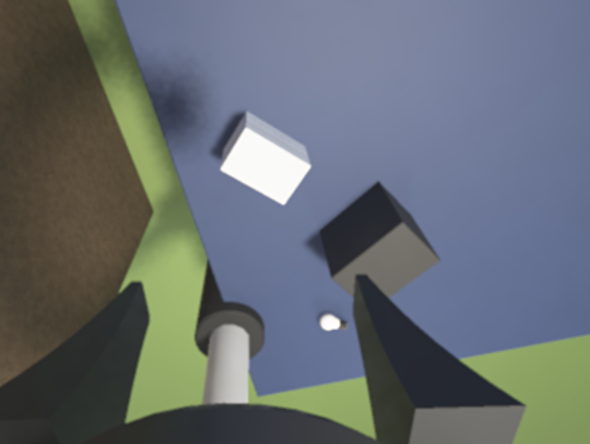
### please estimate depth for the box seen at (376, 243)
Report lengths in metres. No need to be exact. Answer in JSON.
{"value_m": 0.43}

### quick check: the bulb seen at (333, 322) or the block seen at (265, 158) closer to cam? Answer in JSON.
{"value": "block"}

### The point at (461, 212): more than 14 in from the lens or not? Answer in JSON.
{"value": true}

